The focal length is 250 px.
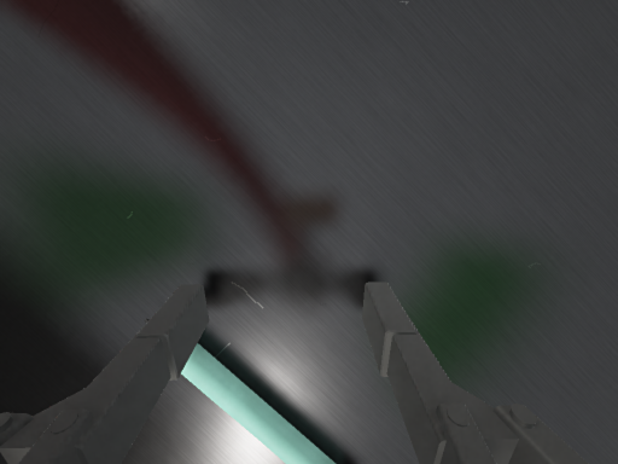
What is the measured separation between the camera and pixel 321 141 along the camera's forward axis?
119mm

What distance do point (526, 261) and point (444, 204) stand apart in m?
0.051

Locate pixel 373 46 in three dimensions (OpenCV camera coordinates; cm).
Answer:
(3.0, -8.7, 11.5)

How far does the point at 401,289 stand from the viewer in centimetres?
12.5

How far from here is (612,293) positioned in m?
0.124

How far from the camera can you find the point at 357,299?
126 millimetres

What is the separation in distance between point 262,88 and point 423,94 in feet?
0.250

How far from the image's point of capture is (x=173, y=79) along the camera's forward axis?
0.386 ft

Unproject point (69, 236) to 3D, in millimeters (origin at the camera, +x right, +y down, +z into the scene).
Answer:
(-121, 2, 125)

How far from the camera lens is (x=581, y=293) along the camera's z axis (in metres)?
0.124

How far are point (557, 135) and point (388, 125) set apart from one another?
8.1 cm

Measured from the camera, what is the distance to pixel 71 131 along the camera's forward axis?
0.394 ft

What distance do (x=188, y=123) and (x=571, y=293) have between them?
208 mm

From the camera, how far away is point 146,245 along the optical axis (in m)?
0.125
